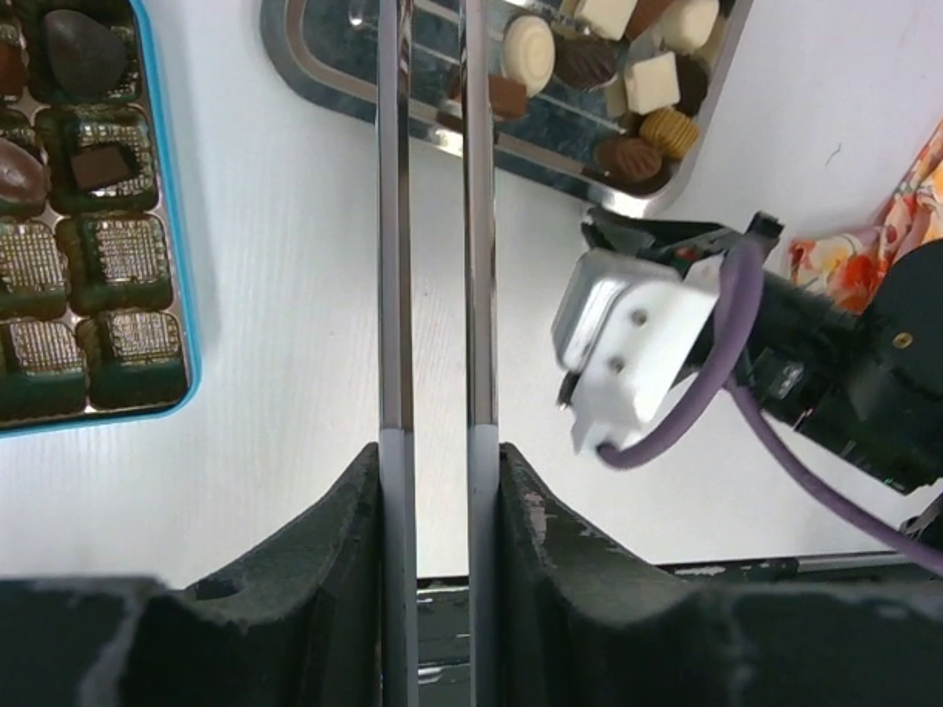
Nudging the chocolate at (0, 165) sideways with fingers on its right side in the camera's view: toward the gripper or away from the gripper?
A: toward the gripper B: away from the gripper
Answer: B
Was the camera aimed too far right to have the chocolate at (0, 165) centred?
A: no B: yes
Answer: B
